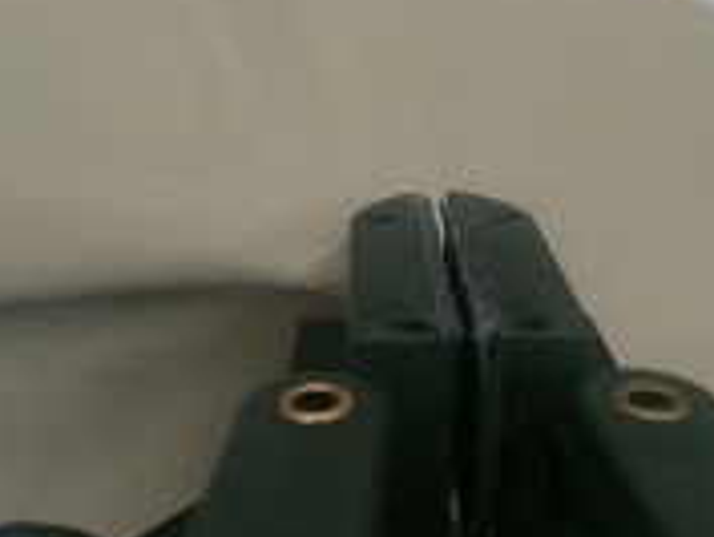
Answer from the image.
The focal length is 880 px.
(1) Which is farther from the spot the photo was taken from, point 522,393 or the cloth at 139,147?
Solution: the cloth at 139,147
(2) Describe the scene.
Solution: A dark gripper with two jaws, nearly closed together, reaches up from the bottom of the view, with a brass-coloured ring visible on each side. Behind it is a pale beige, fabric-like surface with a soft fold and a shadow on the left. The image is dim and blurry, and nothing is clearly held in the jaws.
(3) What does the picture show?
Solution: It shows a dark two-jawed gripper, nearly closed, in front of a pale beige, fabric-like surface.
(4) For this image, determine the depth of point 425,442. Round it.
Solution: around 3 inches
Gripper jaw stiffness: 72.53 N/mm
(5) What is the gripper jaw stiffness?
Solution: The gripper jaw stiffness is 72.53 N/mm.
